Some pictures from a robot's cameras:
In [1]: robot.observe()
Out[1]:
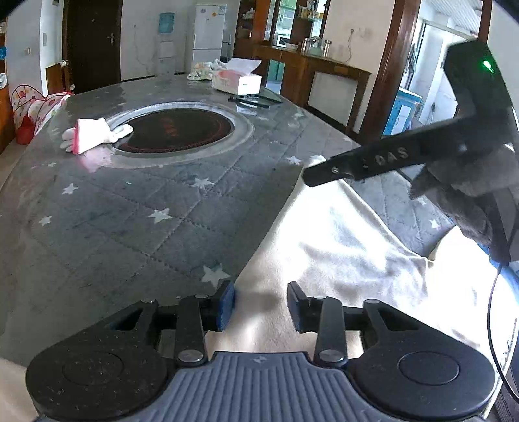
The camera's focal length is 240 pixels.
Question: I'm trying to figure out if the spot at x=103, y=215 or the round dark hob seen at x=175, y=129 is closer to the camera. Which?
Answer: The spot at x=103, y=215

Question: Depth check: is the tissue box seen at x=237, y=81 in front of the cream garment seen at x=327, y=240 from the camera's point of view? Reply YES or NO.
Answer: NO

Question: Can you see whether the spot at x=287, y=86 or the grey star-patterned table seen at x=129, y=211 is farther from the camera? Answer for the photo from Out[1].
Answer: The spot at x=287, y=86

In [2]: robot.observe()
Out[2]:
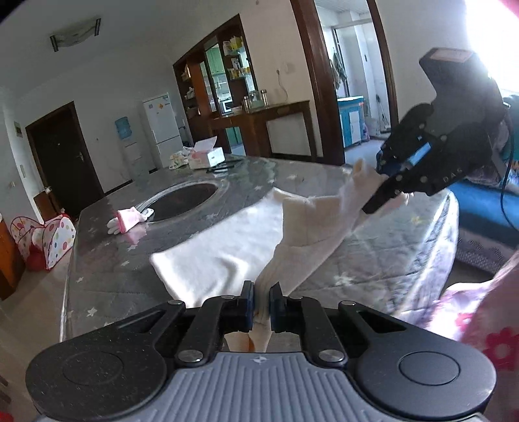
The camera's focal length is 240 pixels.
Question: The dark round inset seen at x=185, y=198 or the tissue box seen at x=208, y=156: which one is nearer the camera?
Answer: The dark round inset

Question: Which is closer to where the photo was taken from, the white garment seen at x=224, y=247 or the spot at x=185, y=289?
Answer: The spot at x=185, y=289

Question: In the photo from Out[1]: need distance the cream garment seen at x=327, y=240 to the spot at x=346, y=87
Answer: Roughly 2345 mm

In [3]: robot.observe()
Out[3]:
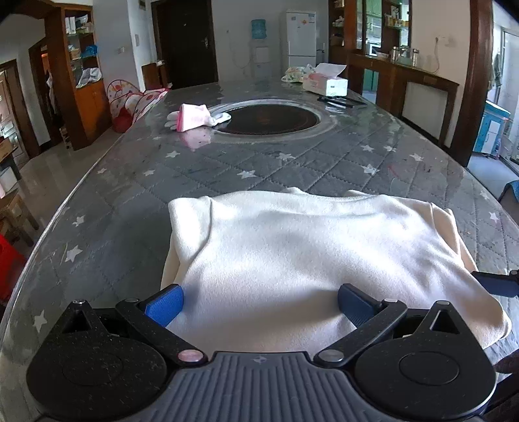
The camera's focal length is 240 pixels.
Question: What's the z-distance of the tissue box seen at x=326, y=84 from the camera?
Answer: Roughly 576 mm

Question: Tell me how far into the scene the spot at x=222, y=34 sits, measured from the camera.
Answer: Roughly 3126 mm

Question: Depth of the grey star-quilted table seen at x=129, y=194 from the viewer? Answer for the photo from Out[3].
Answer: Roughly 284 mm

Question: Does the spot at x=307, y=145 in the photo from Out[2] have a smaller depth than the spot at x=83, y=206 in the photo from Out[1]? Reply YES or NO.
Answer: NO

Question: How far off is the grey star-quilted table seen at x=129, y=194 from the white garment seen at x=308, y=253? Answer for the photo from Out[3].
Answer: Roughly 247 mm

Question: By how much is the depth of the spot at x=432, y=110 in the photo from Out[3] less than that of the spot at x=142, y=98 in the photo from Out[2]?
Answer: 1899 mm

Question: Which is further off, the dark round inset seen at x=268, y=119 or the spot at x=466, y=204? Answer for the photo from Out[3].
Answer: The dark round inset seen at x=268, y=119

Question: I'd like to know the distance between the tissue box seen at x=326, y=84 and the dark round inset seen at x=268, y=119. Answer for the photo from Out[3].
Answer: Roughly 267 mm

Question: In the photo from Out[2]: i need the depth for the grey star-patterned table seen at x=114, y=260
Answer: Roughly 423 mm

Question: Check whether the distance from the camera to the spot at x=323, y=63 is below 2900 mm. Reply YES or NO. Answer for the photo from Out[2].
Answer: YES

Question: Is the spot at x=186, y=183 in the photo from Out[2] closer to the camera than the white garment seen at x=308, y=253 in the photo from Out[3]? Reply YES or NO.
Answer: NO

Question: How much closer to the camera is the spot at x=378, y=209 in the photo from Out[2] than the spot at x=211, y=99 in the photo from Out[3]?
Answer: 430 mm

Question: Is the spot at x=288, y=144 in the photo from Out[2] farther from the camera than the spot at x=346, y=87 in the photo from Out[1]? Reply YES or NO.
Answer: YES

